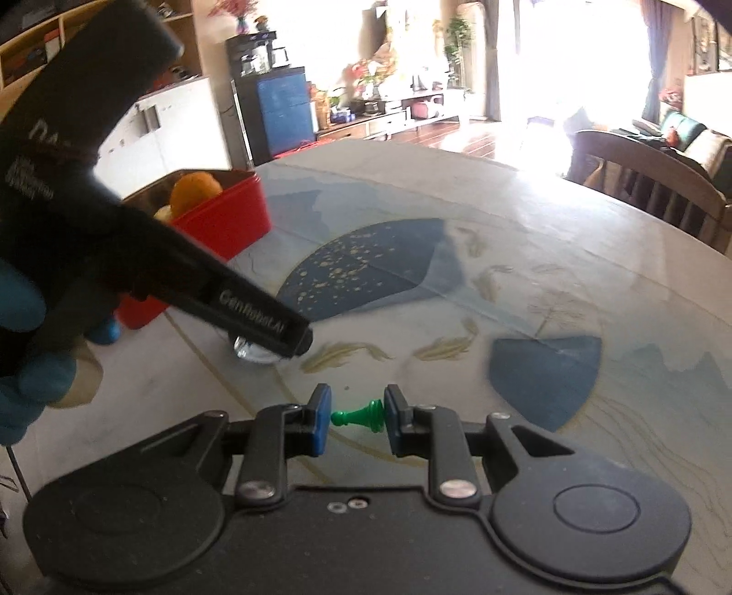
### nearer the camera? point (x=446, y=70) or point (x=510, y=238)
a) point (x=446, y=70) b) point (x=510, y=238)
b) point (x=510, y=238)

### I'd like to know which is nearer the camera: point (x=390, y=303) or point (x=287, y=319).
a) point (x=287, y=319) b) point (x=390, y=303)
a) point (x=287, y=319)

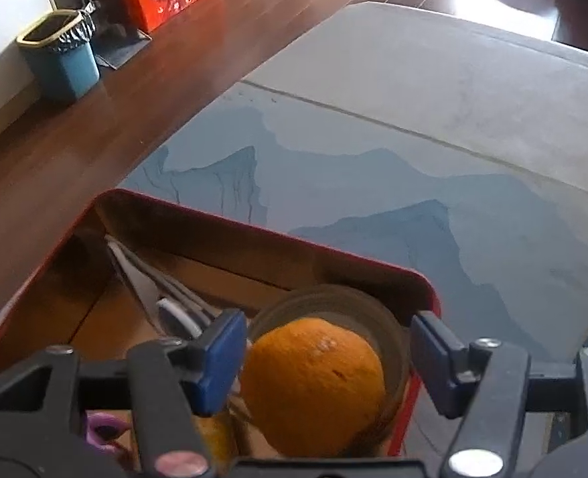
### nearer the camera? point (x=167, y=399) or point (x=36, y=318)
a) point (x=167, y=399) b) point (x=36, y=318)
a) point (x=167, y=399)

### I'd like to know which is nearer the camera: point (x=363, y=466) or point (x=416, y=122).
a) point (x=363, y=466) b) point (x=416, y=122)
a) point (x=363, y=466)

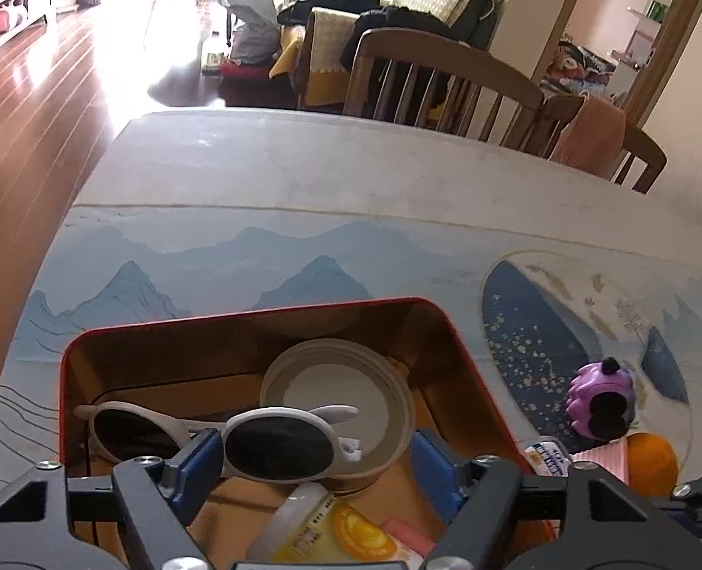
### nearer the camera? point (x=67, y=199) or point (x=91, y=17)
a) point (x=91, y=17) b) point (x=67, y=199)
b) point (x=67, y=199)

### I'd like to know which is nearer the camera: point (x=187, y=373) or point (x=207, y=543).
a) point (x=207, y=543) b) point (x=187, y=373)
a) point (x=207, y=543)

